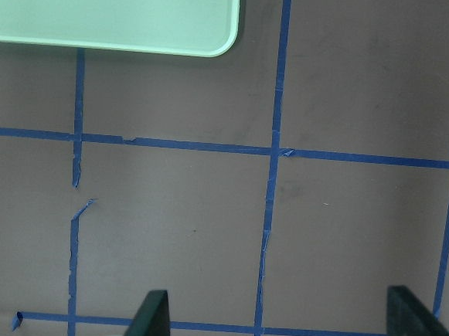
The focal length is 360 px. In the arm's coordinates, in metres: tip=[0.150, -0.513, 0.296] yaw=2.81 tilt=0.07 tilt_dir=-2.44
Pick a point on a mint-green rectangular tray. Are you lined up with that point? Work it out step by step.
Mint-green rectangular tray: pixel (117, 11)
Where the gripper would land: (252, 202)
Error right in the image ≈ -0.154 m
Error up in the image ≈ 0.233 m
Image right, in the arm's axes = (cos(yaw), sin(yaw)) = (cos(2.81), sin(2.81)) = (-0.946, 0.326)
Image up, in the arm's axes = (-sin(yaw), cos(yaw)) = (-0.326, -0.946)
Move = error right · image right + error up · image up = -0.154 · (-0.946, 0.326) + 0.233 · (-0.326, -0.946) = (0.070, -0.271) m
Target = tip + move = (0.150, -0.513) + (0.070, -0.271) = (0.220, -0.784) m
Distance to move = √(0.070² + (-0.271)²) = 0.280 m
Lined up (within 0.02 m)? 0.280 ≥ 0.02, so no
